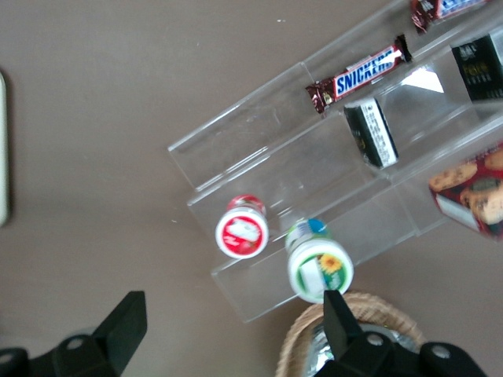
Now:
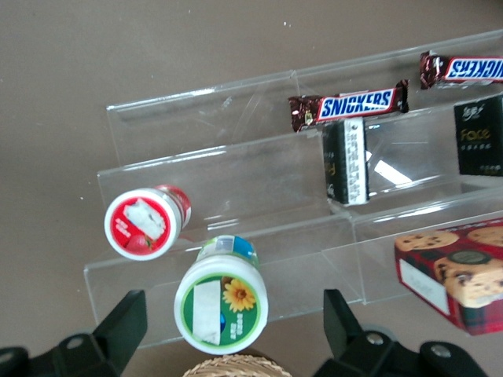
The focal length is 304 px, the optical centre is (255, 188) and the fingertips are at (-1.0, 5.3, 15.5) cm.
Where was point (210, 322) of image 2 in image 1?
[316, 285]
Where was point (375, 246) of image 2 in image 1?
[414, 188]
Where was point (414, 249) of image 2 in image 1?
[443, 189]
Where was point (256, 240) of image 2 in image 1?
[322, 216]
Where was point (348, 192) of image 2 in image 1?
[380, 158]
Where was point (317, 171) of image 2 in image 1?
[349, 144]
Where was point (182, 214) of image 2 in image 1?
[263, 215]
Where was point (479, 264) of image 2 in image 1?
[493, 191]
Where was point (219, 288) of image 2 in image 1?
[315, 263]
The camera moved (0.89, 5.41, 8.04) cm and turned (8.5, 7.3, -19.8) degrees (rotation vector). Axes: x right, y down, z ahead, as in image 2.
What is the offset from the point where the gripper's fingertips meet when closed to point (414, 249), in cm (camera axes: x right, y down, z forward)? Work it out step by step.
Match in image 1: (443, 189)
Lens distortion: small
With the camera's turn undone = (443, 189) rotated by (-8.5, -7.3, 19.8) degrees = (379, 287)
Parallax in y = 287 - 249 = 38 px
Pixels from centre = 287 - 188 = 99 px
Depth = (focal length × move down - pixels from centre × move ahead) / parallax = (304 × 5.41 - 99 × 8.04) / 38 = (1644.64 - 795.96) / 38 = 848.68 / 38 = 22.3 cm
Right of the camera ≈ 11.9 cm
Down from the camera ≈ 4.5 cm
Offset = (right, down, depth) - fingertips = (11.9, 4.5, 22.3) - (-1.0, 5.3, 15.5) = (12.9, -0.8, 6.8) cm
Between the fingers? no
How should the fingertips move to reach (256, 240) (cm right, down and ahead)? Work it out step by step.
Match in image 1: (322, 216)
Lens distortion: small
With the camera's turn undone = (322, 216) rotated by (-8.5, -7.3, 19.8) degrees = (263, 276)
Parallax in y = 276 - 240 = 36 px
Pixels from centre = 276 - 188 = 88 px
Depth = (focal length × move down - pixels from centre × move ahead) / parallax = (304 × 5.41 - 88 × 8.04) / 36 = (1644.64 - 707.52) / 36 = 937.12 / 36 = 26.0 cm
Right of the camera = (x - centre x) × depth / focal length = (256 - 255) × 26.0 / 304 = 0.1 cm
Down from the camera = (y - centre y) × depth / focal length = (240 - 188) × 26.0 / 304 = 4.4 cm
Offset = (right, down, depth) - fingertips = (0.1, 4.4, 26.0) - (-1.0, 5.3, 15.5) = (1.1, -0.9, 10.5) cm
Between the fingers? no
